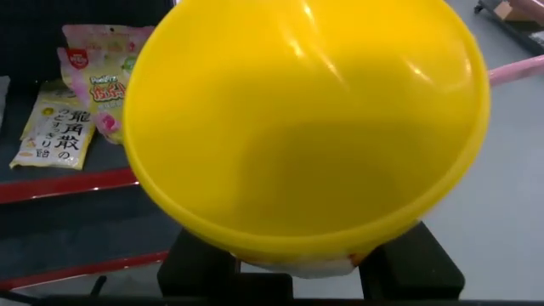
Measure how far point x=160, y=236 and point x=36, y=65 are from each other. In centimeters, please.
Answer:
59.8
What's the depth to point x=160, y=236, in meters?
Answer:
0.940
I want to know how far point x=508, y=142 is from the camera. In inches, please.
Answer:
66.5
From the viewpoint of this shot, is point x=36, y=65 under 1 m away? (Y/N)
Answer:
Y
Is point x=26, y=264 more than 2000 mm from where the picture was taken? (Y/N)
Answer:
N
